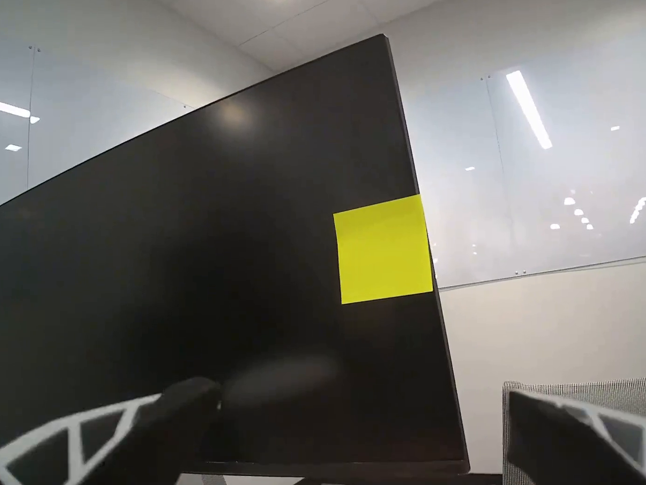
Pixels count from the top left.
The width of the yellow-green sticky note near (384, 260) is 7.4 centimeters.
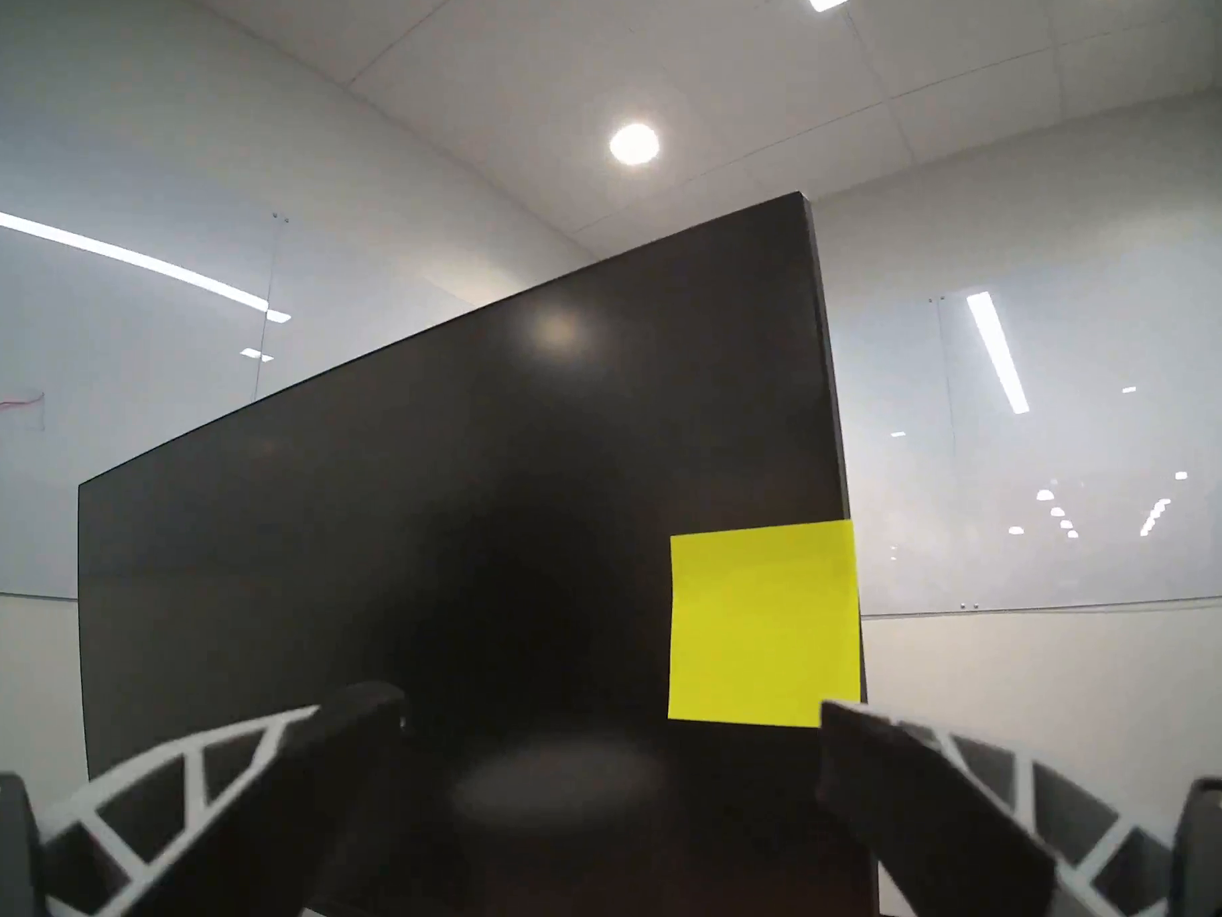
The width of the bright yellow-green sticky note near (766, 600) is 7.4 centimeters.
